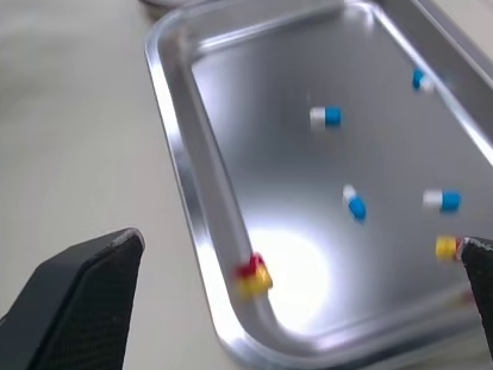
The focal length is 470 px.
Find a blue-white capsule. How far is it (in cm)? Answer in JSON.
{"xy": [324, 118], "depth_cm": 31.4}
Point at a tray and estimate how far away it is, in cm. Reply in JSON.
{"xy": [361, 302], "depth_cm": 24.2}
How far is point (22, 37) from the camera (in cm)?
41.9
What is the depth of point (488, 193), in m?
0.271
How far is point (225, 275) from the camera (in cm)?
23.6
